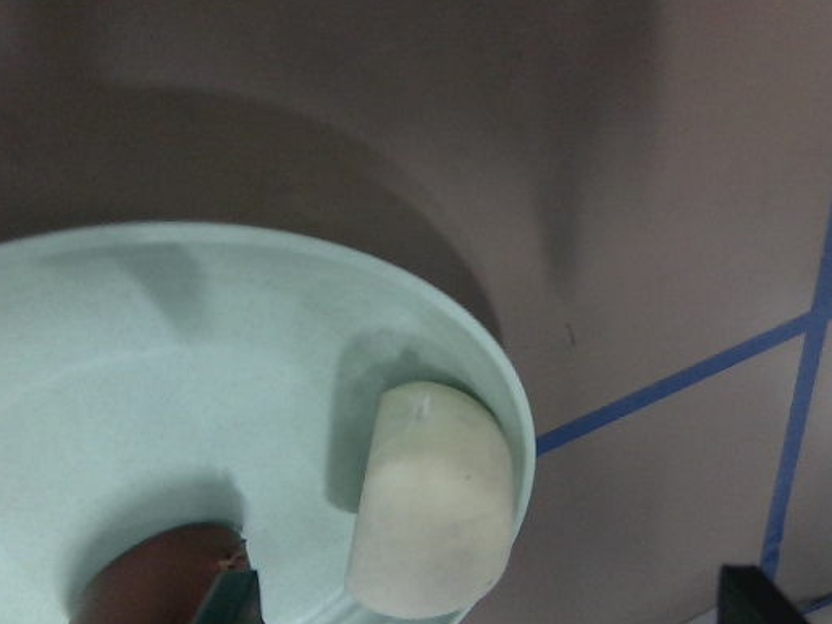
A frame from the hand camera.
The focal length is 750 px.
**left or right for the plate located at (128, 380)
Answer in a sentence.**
To grasp the plate located at (128, 380), the jaws have to slide left.

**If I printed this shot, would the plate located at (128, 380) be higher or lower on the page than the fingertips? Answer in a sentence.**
In the shot, the plate located at (128, 380) appears higher than the fingertips.

